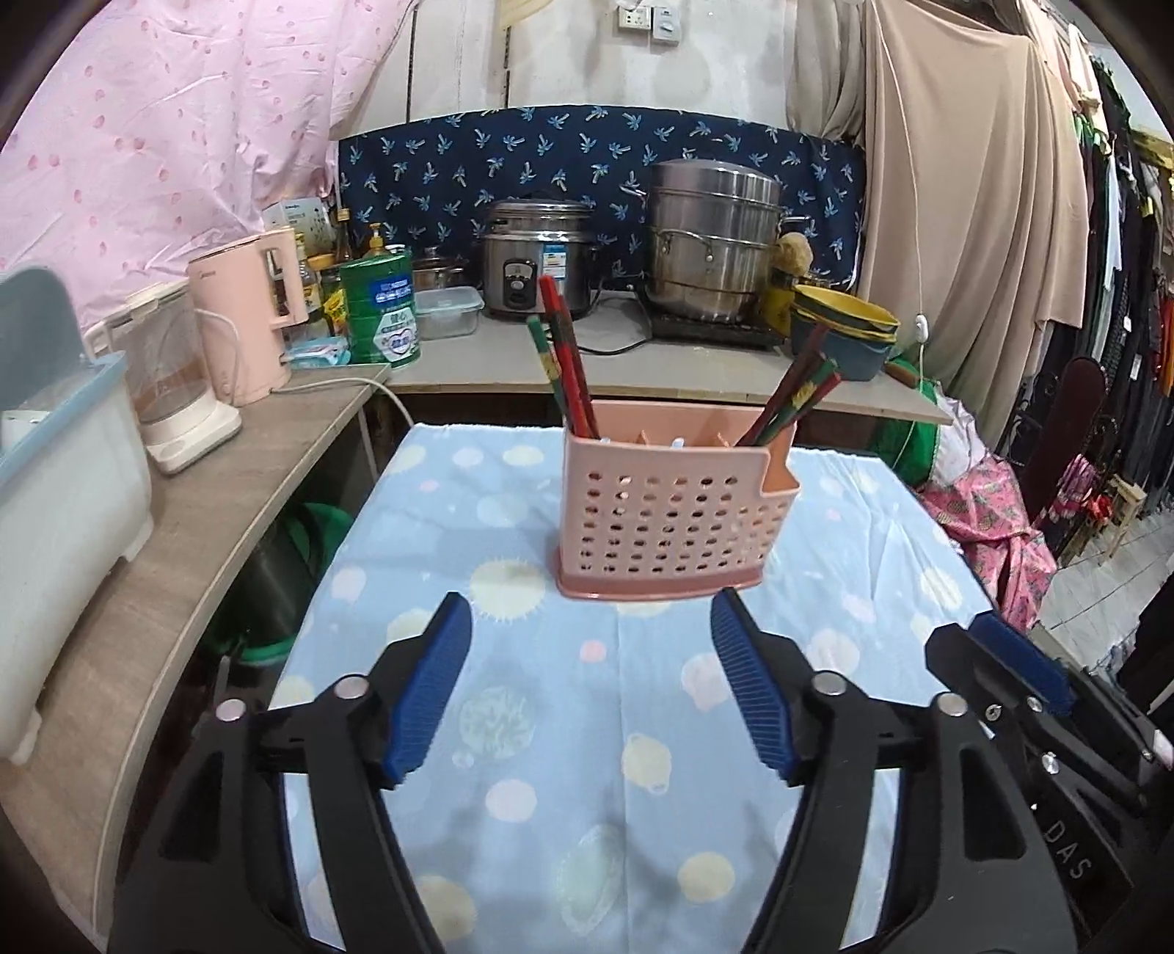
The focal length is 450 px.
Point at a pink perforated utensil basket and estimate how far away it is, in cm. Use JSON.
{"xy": [658, 521], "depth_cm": 31.5}
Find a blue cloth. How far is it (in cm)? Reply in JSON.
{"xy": [593, 800], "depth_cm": 22.2}
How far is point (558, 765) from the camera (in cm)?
24.0
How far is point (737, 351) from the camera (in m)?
0.84
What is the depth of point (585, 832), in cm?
20.4
